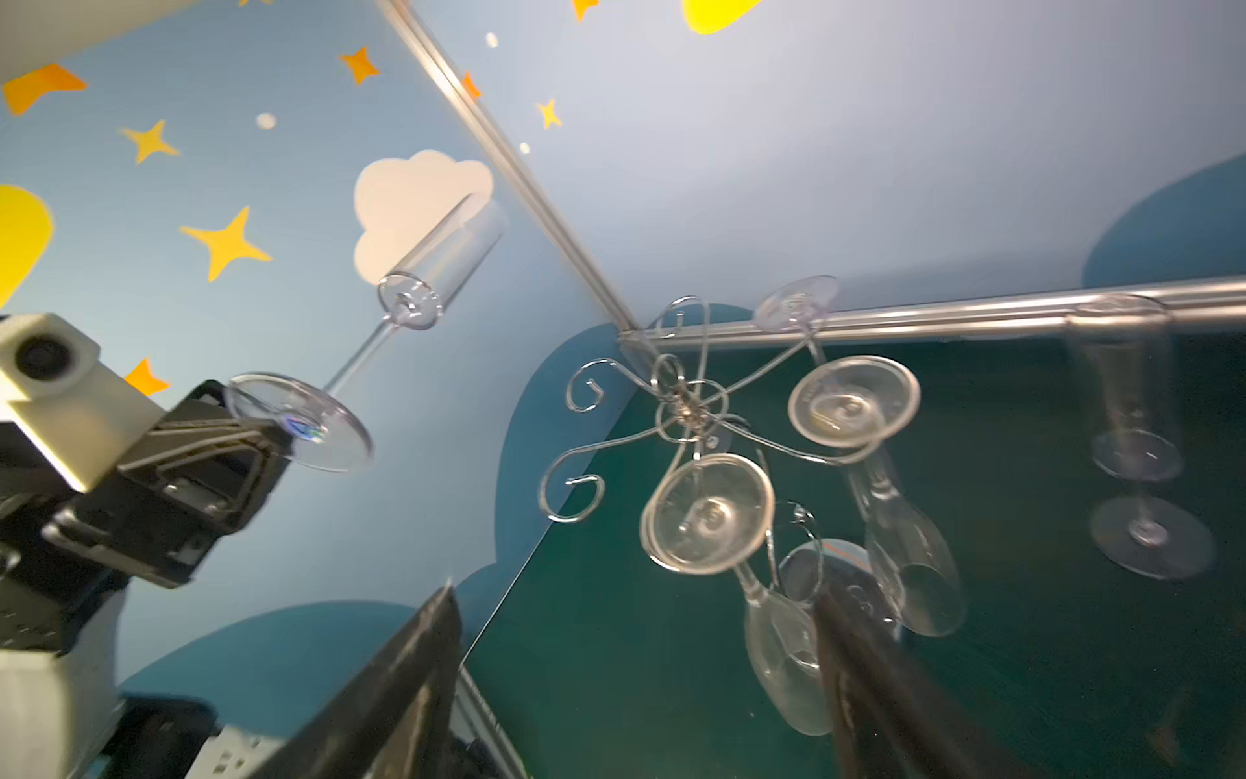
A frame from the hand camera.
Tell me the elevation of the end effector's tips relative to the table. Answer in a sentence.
The tips are 44.6 cm up.

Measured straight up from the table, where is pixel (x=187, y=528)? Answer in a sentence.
Its height is 49.2 cm.

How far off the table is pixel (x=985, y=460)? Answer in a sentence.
Its height is 0.0 cm.

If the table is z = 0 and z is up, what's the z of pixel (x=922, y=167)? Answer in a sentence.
Its height is 25.0 cm.

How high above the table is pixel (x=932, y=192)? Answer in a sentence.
Its height is 21.8 cm.

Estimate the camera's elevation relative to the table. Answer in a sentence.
The camera is at 52.2 cm.

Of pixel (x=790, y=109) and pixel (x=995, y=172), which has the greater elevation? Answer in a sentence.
It's pixel (x=790, y=109).

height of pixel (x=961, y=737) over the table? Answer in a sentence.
It's 44.4 cm up.

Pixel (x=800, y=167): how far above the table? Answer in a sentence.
It's 29.9 cm up.

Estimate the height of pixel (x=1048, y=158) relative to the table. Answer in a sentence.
It's 22.1 cm up.

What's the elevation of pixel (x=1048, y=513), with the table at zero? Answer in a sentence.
It's 0.0 cm up.

